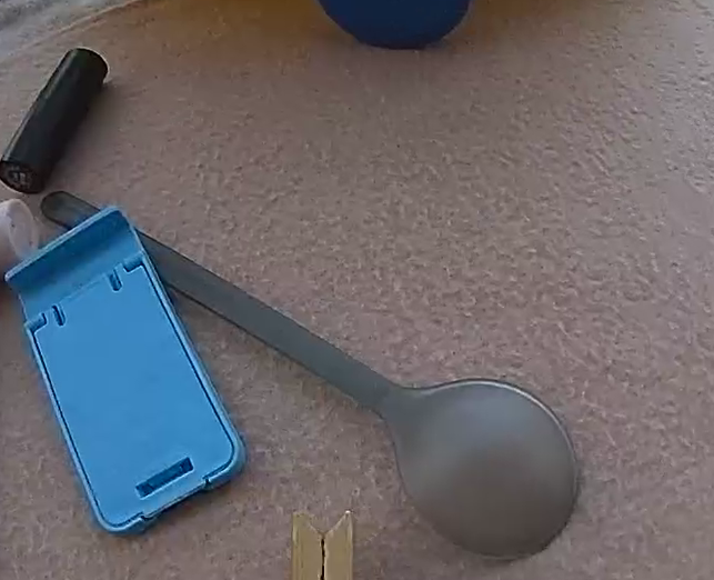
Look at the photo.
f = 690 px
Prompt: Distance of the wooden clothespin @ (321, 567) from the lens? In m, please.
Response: The camera is 0.118 meters from the wooden clothespin @ (321, 567).

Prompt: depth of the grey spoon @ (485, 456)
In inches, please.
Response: The depth is 5.3 inches.

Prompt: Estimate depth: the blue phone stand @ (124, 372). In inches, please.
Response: It's roughly 6.0 inches from the lens.

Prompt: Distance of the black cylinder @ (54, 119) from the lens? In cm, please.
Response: 19.4 centimeters from the camera.

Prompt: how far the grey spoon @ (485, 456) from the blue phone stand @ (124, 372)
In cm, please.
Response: 8.3 centimeters or so.

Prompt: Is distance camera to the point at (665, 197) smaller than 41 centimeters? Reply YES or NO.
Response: YES

